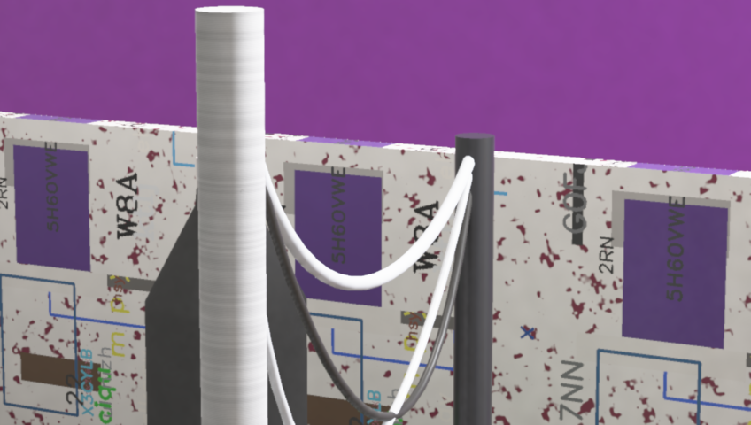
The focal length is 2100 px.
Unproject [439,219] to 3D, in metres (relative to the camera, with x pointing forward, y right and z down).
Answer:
(1.035, 0.032, 0.003)

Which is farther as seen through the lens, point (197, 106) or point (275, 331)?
point (275, 331)

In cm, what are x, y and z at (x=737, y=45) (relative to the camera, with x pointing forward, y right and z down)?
(430.4, 74.0, -34.2)

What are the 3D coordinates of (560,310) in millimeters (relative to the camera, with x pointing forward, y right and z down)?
(1296, 114, 60)

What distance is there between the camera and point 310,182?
137.0 cm

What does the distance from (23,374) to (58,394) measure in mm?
32

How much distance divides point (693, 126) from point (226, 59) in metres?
3.674

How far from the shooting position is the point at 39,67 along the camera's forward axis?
5651mm

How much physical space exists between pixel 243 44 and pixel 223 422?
5.82 inches

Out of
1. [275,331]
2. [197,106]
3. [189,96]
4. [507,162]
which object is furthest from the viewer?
[189,96]

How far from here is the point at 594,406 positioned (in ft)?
4.249

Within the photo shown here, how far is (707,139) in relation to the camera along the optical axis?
172.39 inches

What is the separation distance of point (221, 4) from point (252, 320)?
4.430 m

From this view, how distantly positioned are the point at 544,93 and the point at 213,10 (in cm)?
385.2

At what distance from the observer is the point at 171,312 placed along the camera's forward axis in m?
1.109

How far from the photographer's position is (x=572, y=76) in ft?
14.992

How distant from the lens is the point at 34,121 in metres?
1.472

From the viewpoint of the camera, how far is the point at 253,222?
2.652ft

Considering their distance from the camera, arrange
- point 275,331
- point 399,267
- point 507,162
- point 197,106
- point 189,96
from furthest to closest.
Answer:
point 189,96, point 507,162, point 275,331, point 399,267, point 197,106

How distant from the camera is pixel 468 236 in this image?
3.540ft

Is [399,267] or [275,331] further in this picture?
[275,331]

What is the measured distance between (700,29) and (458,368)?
10.989 feet
